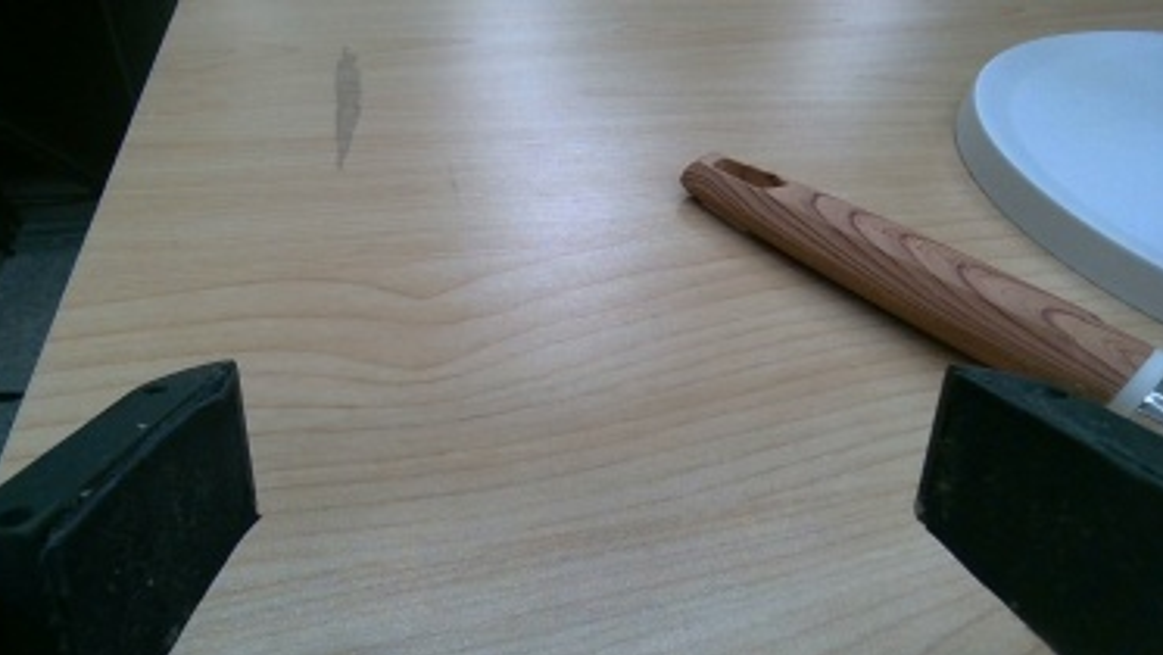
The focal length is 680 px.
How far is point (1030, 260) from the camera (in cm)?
19.1
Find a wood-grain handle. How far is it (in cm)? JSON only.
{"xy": [1018, 329], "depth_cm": 14.9}
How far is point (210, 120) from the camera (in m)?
0.23
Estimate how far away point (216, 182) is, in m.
0.21
